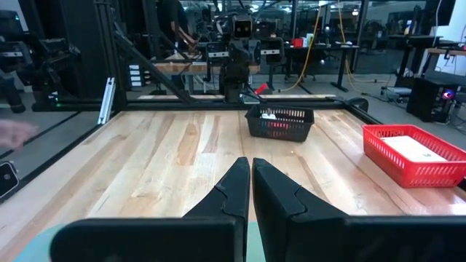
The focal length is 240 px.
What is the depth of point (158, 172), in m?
0.43
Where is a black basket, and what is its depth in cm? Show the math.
Pixel: (287, 128)
Opposite edges: (247, 119), (310, 126)
Apparent size = sqrt((310 - 247)^2 + (126 - 119)^2) = 63 px
Real size: about 14.1 cm
Distance = focal length * real size / apparent size = 240 * 14.1 / 63 = 53.7 cm
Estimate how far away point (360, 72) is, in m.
4.58
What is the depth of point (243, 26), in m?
0.56
